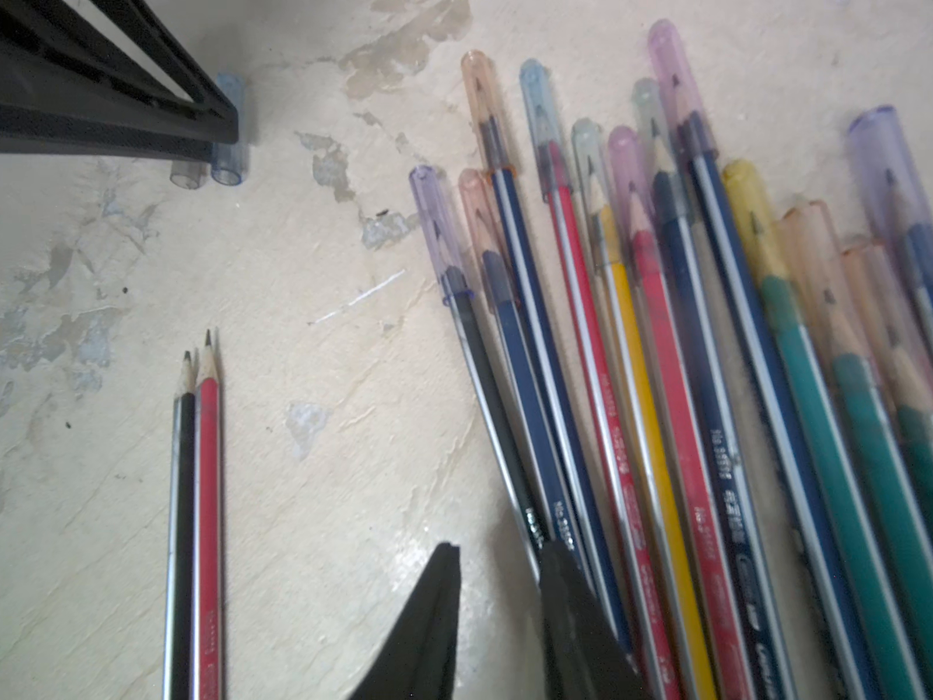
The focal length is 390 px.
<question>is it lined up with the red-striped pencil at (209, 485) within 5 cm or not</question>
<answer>no</answer>
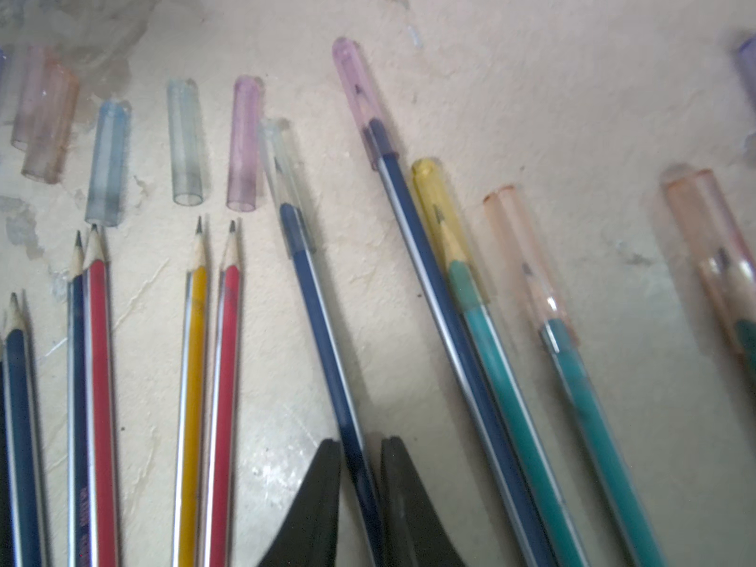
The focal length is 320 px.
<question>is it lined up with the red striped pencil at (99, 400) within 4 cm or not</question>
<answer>no</answer>
